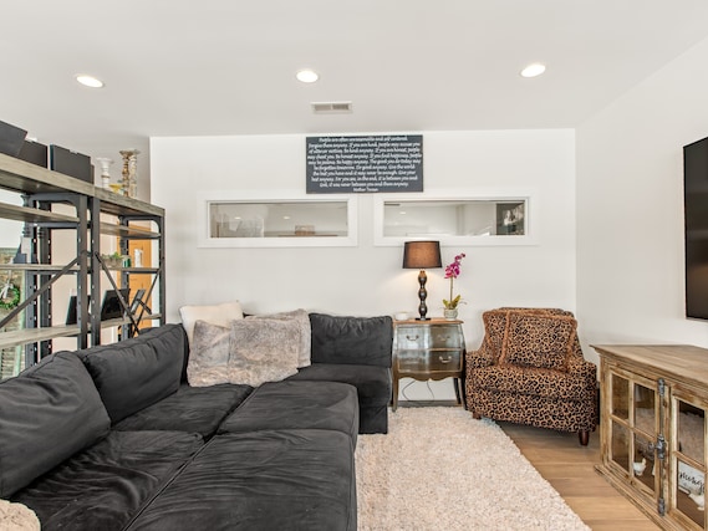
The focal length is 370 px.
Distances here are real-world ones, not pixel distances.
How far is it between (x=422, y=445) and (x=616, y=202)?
7.76 ft

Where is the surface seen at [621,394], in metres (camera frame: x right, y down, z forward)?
(1.47, 0.71, 2.04)

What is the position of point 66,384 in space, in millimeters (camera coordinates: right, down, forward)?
(-1186, 492, 1538)

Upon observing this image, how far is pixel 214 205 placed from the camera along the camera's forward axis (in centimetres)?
369

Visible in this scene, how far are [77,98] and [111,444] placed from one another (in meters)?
2.52

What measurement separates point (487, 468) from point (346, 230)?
7.45ft

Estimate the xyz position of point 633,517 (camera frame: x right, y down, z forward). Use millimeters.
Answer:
(1359, 1227, 1801)

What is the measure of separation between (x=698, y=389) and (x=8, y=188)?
3.65m

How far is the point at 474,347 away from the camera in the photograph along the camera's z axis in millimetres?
3538

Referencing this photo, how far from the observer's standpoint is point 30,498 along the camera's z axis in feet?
3.99

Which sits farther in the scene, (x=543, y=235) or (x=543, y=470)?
(x=543, y=235)

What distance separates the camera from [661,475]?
1.74 metres

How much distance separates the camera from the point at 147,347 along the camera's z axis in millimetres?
2195

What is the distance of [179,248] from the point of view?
11.9ft

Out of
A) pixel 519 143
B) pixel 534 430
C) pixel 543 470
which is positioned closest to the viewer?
pixel 543 470

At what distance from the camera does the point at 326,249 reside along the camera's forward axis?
3.59 m

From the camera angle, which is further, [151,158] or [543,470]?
[151,158]

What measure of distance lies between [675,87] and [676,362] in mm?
1718

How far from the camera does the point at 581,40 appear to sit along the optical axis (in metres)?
2.11

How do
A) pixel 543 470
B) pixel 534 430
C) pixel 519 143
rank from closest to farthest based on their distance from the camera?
pixel 543 470
pixel 534 430
pixel 519 143

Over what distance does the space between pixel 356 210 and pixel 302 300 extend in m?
1.00

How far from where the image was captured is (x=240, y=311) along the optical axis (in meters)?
3.26
